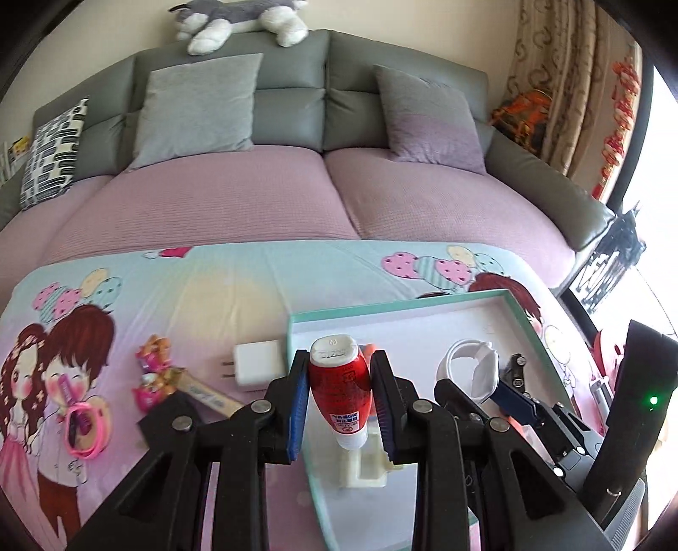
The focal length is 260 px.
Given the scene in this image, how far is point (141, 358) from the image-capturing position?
18.8 centimetres

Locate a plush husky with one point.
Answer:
[237, 18]

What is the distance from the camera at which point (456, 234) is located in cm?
48.3

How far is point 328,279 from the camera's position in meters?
0.32

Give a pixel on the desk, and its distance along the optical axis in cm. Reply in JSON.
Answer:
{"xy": [237, 292], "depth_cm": 29.0}

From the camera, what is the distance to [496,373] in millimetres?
161

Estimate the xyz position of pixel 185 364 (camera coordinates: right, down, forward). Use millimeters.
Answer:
(-152, 72, 220)

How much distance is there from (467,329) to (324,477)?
0.755 ft

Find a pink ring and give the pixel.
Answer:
(86, 428)

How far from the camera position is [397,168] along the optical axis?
0.65 m

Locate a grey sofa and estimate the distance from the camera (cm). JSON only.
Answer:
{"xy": [296, 106], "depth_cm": 71.0}

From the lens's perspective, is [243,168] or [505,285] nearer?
[505,285]

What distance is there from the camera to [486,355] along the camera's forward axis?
0.586ft

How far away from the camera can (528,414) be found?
135 millimetres

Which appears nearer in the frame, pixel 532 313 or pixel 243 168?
pixel 532 313

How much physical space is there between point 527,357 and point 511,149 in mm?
1044

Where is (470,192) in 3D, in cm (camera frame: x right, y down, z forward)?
(37.1, -27.7, 61.9)

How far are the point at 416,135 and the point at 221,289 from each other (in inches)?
28.71

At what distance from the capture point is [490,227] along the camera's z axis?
1.682 ft

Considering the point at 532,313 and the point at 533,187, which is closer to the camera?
the point at 532,313

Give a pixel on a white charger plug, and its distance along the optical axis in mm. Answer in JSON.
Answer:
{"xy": [254, 362], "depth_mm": 215}

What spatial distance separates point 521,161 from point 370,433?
3.797ft

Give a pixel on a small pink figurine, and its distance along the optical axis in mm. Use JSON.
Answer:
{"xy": [151, 377], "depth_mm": 178}
